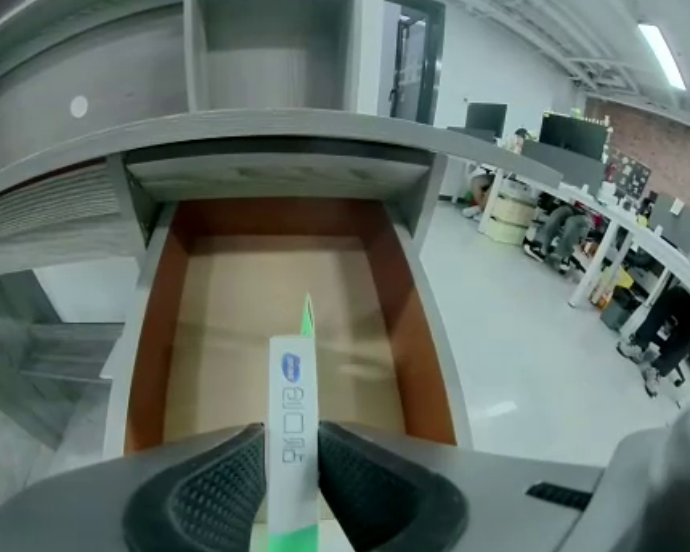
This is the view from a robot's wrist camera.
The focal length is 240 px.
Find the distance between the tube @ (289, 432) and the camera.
9.4cm
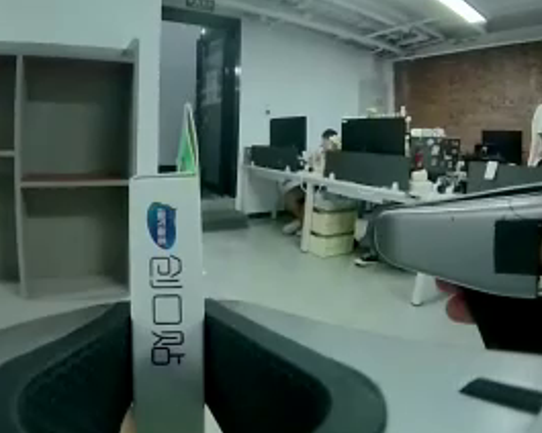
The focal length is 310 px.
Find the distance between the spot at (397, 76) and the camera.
516.2cm
